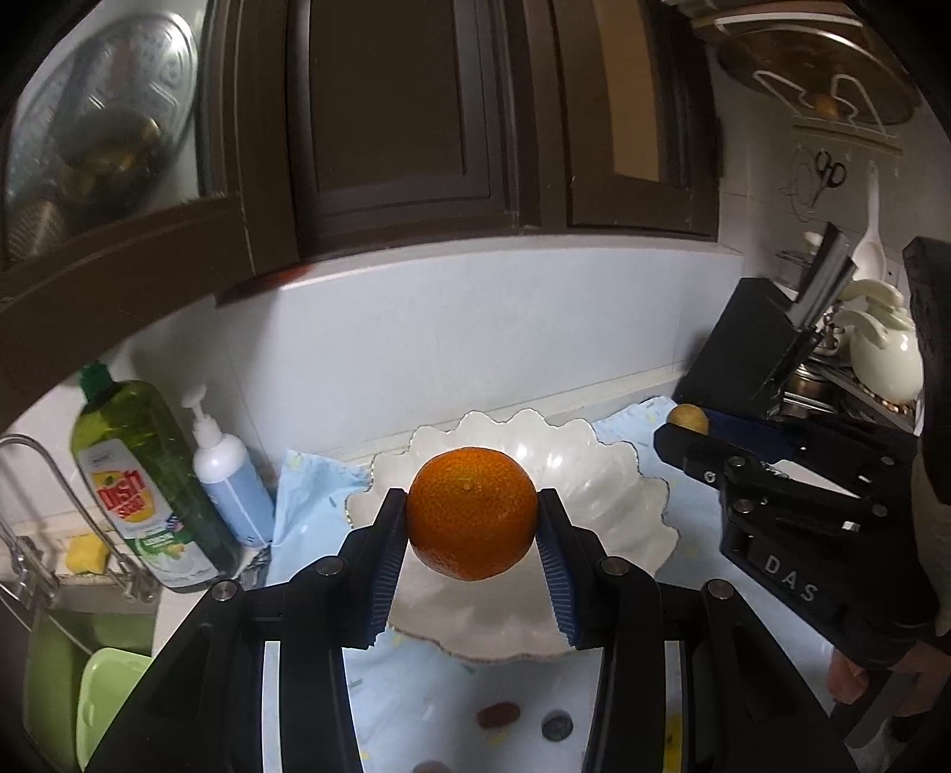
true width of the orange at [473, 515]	41 millimetres
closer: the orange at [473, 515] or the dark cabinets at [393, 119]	the orange
